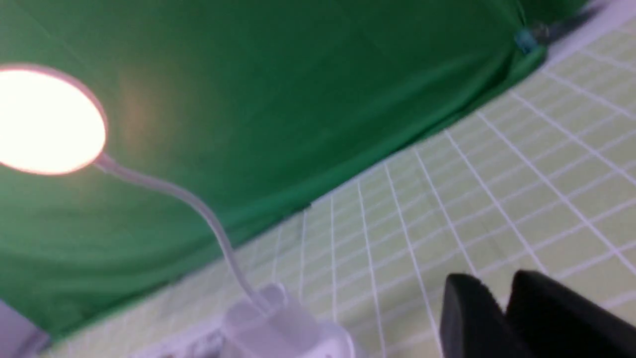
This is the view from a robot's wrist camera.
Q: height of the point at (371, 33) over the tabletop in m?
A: 0.164 meters
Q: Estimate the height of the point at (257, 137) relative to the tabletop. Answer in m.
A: 0.133 meters
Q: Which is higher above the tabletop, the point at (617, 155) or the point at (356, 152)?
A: The point at (356, 152)
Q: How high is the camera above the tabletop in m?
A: 0.275 meters
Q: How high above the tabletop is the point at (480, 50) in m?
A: 0.060 meters
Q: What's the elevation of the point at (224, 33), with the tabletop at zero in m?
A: 0.272 meters
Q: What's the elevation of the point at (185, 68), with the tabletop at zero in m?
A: 0.267 meters
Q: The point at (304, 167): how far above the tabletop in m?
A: 0.053 meters
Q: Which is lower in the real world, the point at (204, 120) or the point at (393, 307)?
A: The point at (393, 307)
